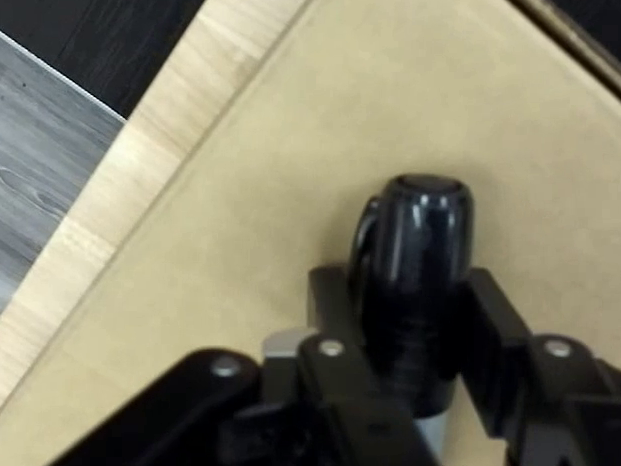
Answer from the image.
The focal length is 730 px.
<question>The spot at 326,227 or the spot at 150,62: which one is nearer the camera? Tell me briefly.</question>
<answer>Looks like the spot at 326,227.</answer>
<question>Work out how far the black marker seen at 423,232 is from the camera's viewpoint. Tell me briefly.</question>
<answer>Maybe 15.1 centimeters.</answer>
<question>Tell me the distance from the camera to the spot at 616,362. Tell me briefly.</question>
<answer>The depth is 18.0 centimeters.</answer>
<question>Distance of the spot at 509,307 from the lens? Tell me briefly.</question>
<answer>Its depth is about 15.0 centimeters.</answer>
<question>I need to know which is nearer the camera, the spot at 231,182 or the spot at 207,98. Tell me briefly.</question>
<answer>Going with the spot at 231,182.</answer>
